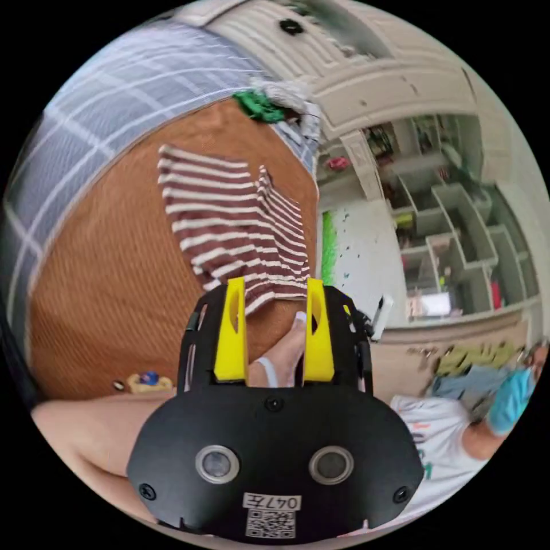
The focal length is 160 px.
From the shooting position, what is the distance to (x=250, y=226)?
482mm

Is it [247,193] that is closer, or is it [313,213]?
[247,193]

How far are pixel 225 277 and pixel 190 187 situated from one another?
0.810 feet

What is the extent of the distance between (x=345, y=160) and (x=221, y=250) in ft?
6.093

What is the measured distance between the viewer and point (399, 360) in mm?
1214

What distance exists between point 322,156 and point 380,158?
1.224 metres

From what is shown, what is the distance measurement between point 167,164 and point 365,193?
2.432 metres

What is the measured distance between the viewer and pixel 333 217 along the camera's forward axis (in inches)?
91.97

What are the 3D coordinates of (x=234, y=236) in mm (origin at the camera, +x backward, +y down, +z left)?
(-428, -118, 116)

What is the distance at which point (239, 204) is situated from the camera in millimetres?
457

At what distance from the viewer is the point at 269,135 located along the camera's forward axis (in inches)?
25.75

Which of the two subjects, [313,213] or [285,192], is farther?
[313,213]

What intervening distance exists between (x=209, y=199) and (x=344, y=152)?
1.844 m

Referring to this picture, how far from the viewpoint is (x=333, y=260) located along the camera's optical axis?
2091mm

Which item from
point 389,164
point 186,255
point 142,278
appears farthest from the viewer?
point 389,164

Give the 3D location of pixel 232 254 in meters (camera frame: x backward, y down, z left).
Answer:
(-0.405, -0.063, 0.113)

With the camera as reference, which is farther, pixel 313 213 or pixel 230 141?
pixel 313 213

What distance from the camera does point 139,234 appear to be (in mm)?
238

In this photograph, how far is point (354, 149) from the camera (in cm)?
129.0

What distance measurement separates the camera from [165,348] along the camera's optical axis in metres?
0.251

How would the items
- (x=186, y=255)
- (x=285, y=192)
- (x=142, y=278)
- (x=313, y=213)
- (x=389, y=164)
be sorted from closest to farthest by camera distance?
1. (x=142, y=278)
2. (x=186, y=255)
3. (x=285, y=192)
4. (x=313, y=213)
5. (x=389, y=164)

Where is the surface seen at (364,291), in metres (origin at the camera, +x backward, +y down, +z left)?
(-1.708, 0.143, -1.022)

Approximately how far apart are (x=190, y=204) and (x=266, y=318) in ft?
1.268
